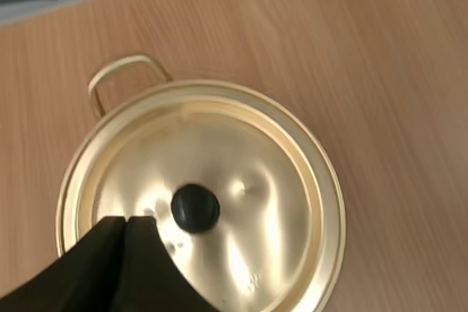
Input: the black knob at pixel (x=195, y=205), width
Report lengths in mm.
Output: Around 27 millimetres.
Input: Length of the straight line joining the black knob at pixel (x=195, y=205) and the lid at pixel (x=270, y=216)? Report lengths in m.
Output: Around 0.048 metres.
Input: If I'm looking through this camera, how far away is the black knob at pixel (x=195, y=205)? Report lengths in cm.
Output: Around 23.3 centimetres.
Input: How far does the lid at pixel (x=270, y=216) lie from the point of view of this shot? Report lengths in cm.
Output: Around 25.1 centimetres.
